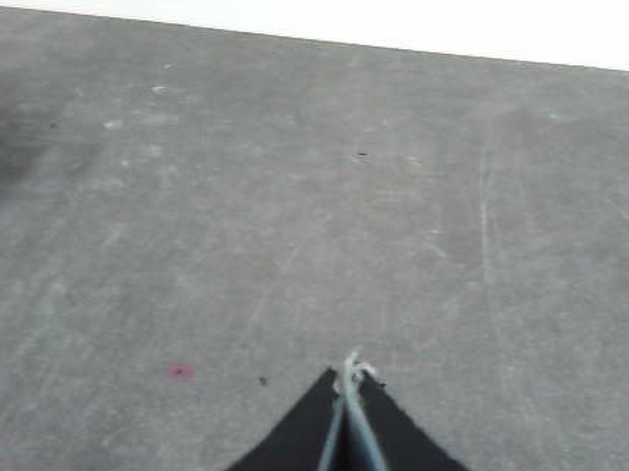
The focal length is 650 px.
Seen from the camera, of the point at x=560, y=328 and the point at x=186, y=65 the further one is the point at x=186, y=65.
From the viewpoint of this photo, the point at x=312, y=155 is 48.6 cm away.
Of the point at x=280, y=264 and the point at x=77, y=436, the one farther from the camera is the point at x=280, y=264.
